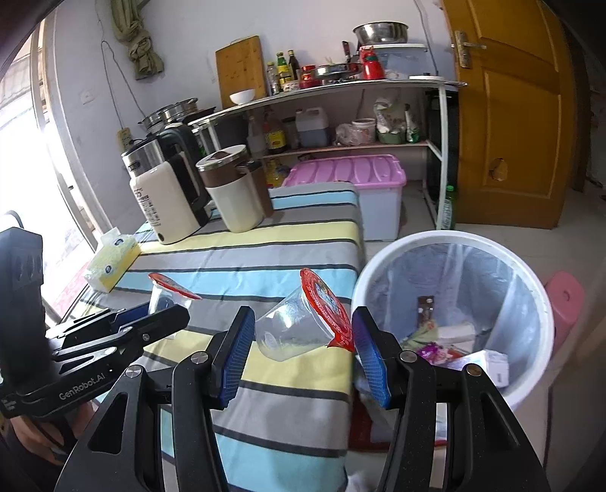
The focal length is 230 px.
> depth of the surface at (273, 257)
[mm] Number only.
320
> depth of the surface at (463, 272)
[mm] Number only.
279
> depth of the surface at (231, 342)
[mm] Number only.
86
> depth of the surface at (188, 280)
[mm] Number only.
324
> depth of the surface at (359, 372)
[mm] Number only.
198
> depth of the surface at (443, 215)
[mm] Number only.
945
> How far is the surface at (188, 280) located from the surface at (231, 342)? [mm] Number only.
278
